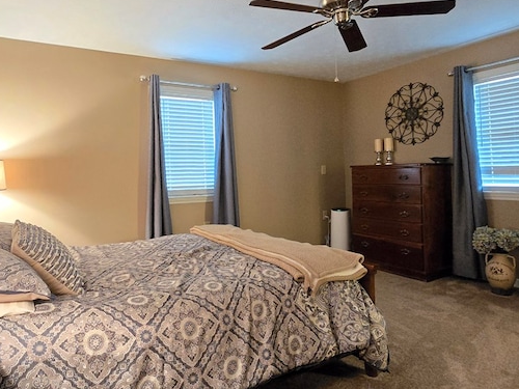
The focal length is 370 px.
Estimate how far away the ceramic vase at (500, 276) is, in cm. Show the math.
Endpoints: (501, 253), (501, 294)
Actual span ≈ 38.8 cm
Span in pixels = 294 - 253 = 41 px
Distance = focal length * actual span / span in pixels = 370 * 38.8 / 41 = 350.1 cm
